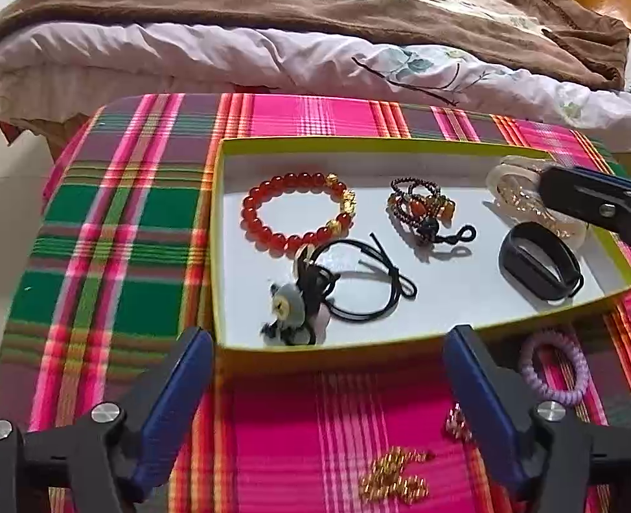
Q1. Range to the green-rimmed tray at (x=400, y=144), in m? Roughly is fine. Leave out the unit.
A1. 0.28

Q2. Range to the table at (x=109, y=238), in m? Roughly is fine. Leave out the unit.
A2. 0.23

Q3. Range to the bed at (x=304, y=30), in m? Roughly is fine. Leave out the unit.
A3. 0.60

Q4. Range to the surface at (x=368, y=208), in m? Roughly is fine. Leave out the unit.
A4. 0.27

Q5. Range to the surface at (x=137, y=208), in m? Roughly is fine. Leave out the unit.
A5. 0.25

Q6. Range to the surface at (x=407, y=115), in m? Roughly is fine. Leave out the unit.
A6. 0.36

